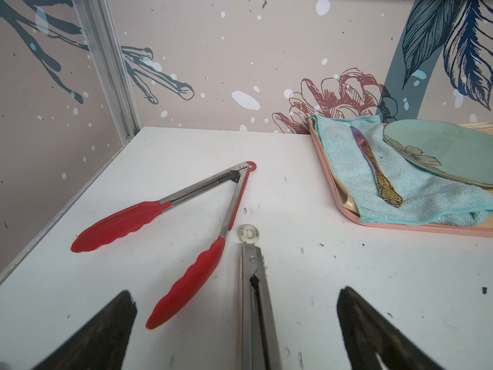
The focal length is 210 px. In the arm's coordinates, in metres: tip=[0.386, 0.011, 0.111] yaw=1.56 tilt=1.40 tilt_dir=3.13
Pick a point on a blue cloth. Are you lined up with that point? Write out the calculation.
Blue cloth: pixel (442, 201)
Going straight down, the gripper lands at: (231, 368)
Gap right in the picture ≈ 0.243 m
Gap up in the picture ≈ 0.131 m
Picture right, in the arm's axes = (cos(yaw), sin(yaw)) = (cos(1.56), sin(1.56)) = (0.011, 1.000)
Picture up, in the arm's axes = (-sin(yaw), cos(yaw)) = (-1.000, 0.011)
Move = gap right × picture right + gap up × picture up = 0.243 × (0.011, 1.000) + 0.131 × (-1.000, 0.011) = (-0.128, 0.244) m
New position = tip + move = (0.386, 0.011) + (-0.128, 0.244) = (0.258, 0.255) m
Length of the move = √((-0.128)² + 0.244²) = 0.276 m
Lined up (within 0.02 m)? 0.276 ≥ 0.02, so no
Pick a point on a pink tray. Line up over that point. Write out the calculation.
Pink tray: pixel (475, 232)
Going straight down, the gripper lands at: (231, 368)
Gap right in the picture ≈ 0.283 m
Gap up in the picture ≈ 0.112 m
Picture right, in the arm's axes = (cos(yaw), sin(yaw)) = (cos(1.56), sin(1.56)) = (0.011, 1.000)
Picture up, in the arm's axes = (-sin(yaw), cos(yaw)) = (-1.000, 0.011)
Move = gap right × picture right + gap up × picture up = 0.283 × (0.011, 1.000) + 0.112 × (-1.000, 0.011) = (-0.109, 0.284) m
New position = tip + move = (0.386, 0.011) + (-0.109, 0.284) = (0.277, 0.295) m
Length of the move = √((-0.109)² + 0.284²) = 0.304 m
Lined up before moving (within 0.02 m)? 0.304 ≥ 0.02, so no
